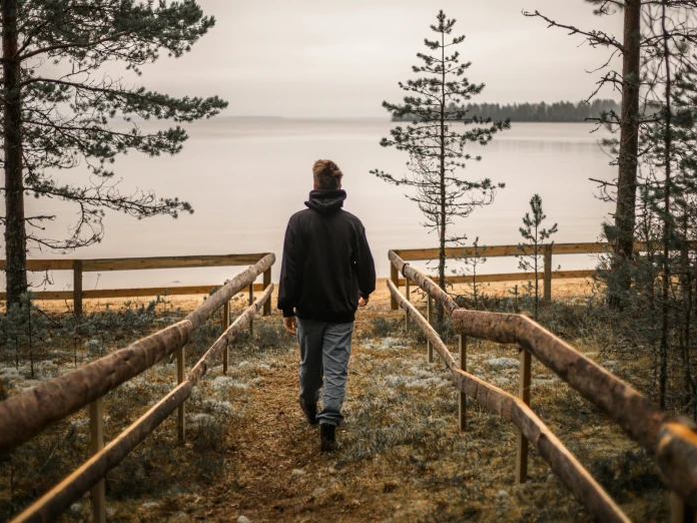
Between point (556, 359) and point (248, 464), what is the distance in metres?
2.96

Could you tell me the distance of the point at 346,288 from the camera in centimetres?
559

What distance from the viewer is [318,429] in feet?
20.0

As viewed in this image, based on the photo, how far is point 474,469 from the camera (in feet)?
15.0

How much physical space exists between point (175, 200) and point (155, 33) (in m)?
3.15

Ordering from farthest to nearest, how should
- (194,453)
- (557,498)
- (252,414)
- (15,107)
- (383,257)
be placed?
(383,257) → (15,107) → (252,414) → (194,453) → (557,498)

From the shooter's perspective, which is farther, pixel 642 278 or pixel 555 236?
pixel 555 236

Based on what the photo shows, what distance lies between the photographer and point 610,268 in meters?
7.42

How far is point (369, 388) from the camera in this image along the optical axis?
7.36 m

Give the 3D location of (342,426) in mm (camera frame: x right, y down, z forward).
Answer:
(-49, 1490, 6084)

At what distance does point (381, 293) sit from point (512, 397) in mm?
14391

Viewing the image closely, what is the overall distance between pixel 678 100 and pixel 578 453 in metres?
2.68

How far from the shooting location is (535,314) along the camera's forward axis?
10.9 m

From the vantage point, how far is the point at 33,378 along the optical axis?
7883 mm

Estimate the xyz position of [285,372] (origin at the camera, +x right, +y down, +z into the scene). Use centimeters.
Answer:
(-79, 140, 851)

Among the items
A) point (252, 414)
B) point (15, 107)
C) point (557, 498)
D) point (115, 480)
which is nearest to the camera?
point (557, 498)

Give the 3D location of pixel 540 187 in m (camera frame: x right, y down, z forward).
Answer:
(19.39, -7.44, 67.70)

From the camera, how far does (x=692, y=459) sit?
1.94 m

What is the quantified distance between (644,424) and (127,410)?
5149 mm

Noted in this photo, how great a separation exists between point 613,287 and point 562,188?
208 feet

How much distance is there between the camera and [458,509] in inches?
156

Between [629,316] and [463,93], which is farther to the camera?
[463,93]

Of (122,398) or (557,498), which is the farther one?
(122,398)
